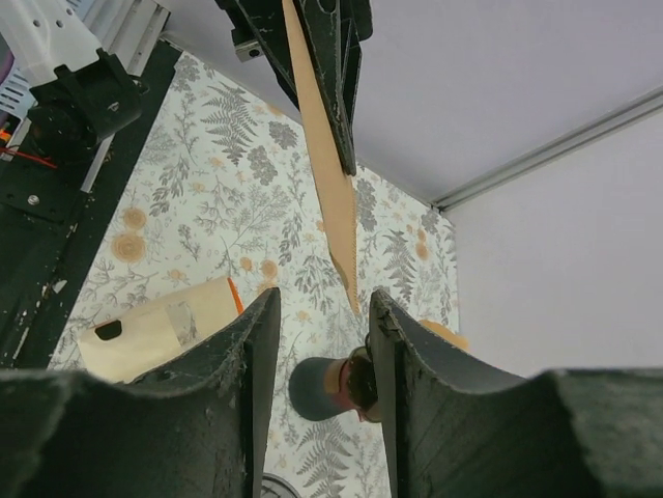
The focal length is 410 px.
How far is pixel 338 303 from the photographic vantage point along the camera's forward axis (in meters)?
0.689

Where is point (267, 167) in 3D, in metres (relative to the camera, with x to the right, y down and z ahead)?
(-0.105, -0.140, 0.687)

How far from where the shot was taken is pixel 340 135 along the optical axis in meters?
0.197

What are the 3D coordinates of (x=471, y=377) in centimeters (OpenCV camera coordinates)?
(2.5, 2.2, 7.2)

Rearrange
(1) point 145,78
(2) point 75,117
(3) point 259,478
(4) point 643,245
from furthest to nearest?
(4) point 643,245 > (1) point 145,78 > (2) point 75,117 > (3) point 259,478

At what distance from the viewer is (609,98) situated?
0.727 m

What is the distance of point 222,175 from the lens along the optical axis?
0.624 metres

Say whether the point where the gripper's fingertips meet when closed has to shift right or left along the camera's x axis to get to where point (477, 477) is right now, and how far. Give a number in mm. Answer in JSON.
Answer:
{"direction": "right", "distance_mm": 20}

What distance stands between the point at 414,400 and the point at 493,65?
764mm

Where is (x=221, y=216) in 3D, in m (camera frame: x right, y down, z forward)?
(-0.161, -0.050, 0.600)

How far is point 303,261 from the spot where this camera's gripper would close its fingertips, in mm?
522

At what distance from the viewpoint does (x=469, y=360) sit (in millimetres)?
85

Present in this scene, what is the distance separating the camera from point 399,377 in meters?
0.080

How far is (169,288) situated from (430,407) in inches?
20.06

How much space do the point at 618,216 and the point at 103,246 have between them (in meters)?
0.811

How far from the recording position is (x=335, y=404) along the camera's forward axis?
1.730ft

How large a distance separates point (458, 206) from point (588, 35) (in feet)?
1.489

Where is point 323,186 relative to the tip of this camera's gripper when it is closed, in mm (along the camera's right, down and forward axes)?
(-1, -46, 30)

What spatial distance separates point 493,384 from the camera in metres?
0.065

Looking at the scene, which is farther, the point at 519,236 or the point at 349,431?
the point at 519,236

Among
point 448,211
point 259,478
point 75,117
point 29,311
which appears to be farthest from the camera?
point 448,211

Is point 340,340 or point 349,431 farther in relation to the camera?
point 340,340

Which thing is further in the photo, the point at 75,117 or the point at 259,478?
the point at 75,117

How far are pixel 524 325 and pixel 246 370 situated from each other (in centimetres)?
80.6

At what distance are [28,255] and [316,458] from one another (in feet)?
1.449

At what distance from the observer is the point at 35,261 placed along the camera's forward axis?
0.433 metres

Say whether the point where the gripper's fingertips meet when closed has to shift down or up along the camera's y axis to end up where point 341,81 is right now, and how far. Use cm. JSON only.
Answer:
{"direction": "up", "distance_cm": 9.8}
